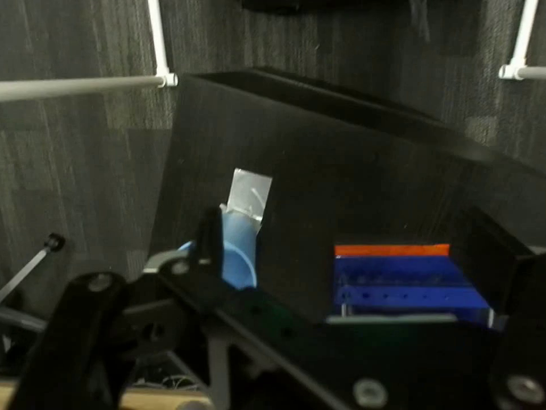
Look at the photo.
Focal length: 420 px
Which sits further from the lens, the surface at (x=190, y=203) or the surface at (x=233, y=54)?
(1) the surface at (x=190, y=203) (2) the surface at (x=233, y=54)
-> (2) the surface at (x=233, y=54)
Any idea how far the surface at (x=262, y=277) is from the surface at (x=12, y=169)?
(1) 0.17 m (2) 0.36 m (3) 1.53 m (4) 0.74 m
-> (3) 1.53 m
Given the surface at (x=199, y=22) and the surface at (x=12, y=169), return the one closer to the camera.
(1) the surface at (x=199, y=22) (2) the surface at (x=12, y=169)
-> (1) the surface at (x=199, y=22)
The surface at (x=515, y=21): less than 2.7 m from camera?
(1) No (2) Yes
-> (2) Yes
